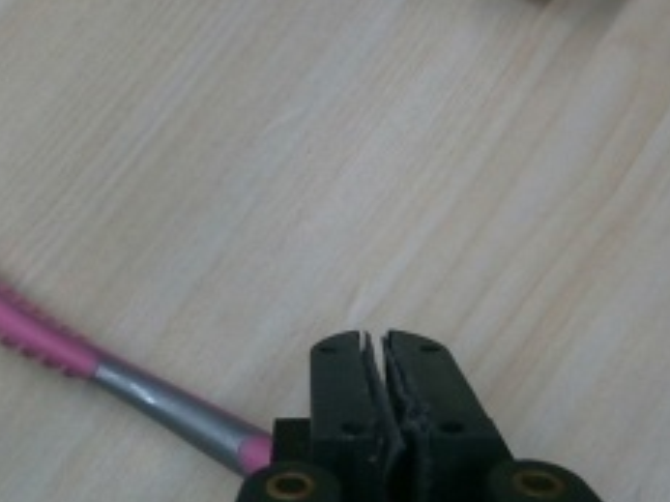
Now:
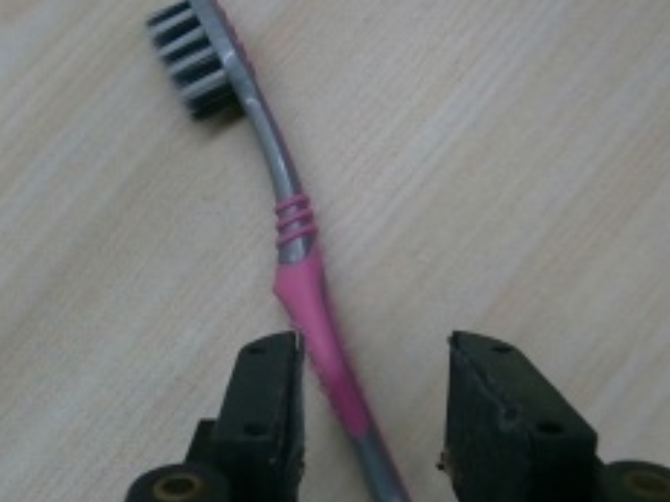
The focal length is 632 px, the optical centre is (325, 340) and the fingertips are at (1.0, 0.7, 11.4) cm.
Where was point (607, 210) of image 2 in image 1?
[313, 174]
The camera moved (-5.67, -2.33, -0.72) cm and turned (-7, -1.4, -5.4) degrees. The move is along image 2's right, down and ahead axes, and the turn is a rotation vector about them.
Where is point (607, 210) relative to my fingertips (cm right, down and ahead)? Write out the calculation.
In image 1: (313, 174)
Lens distortion: small
Without the rotation = (313, 174) rotated by (7, 1.4, 5.4) degrees = (348, 89)
Disparity in x = 348 - 607 = -259 px
Pixels from centre = 348 - 325 = 23 px
Depth = (focal length * move right - pixels from centre * move ahead) / disparity = (632 * (-5.67) - 23 * (-0.72)) / (-259) = (-3583.44 - (-16.56)) / (-259) = -3566.88 / (-259) = 13.8 cm
Right of the camera = (x - centre x) * depth / focal length = (607 - 325) * 13.8 / 632 = 6.2 cm
Down from the camera = (y - centre y) * depth / focal length = (210 - 340) * 13.8 / 632 = -2.8 cm
From the fingertips = (right, down, depth) - fingertips = (6.2, -2.8, 13.8) - (1.0, 0.7, 11.4) = (5.2, -3.5, 2.4) cm
Is that point where the fingertips would close? no
